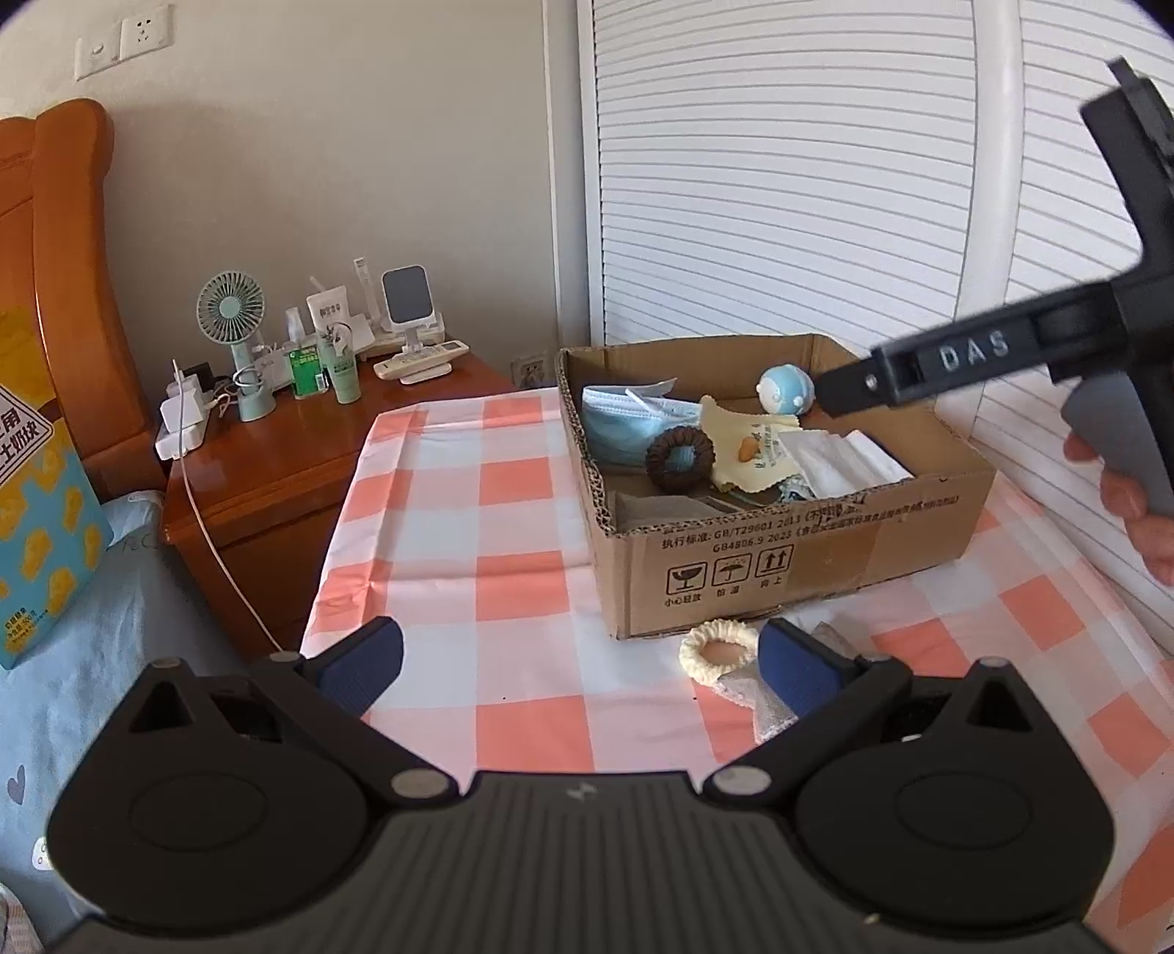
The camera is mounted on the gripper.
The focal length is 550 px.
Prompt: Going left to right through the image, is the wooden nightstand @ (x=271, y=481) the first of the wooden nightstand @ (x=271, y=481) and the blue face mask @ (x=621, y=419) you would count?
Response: yes

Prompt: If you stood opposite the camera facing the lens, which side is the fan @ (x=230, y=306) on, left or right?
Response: right

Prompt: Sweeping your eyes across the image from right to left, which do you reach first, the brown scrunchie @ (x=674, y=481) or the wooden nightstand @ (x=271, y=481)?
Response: the brown scrunchie

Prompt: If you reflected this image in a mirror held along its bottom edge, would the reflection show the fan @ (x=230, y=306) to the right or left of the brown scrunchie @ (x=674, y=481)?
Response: left

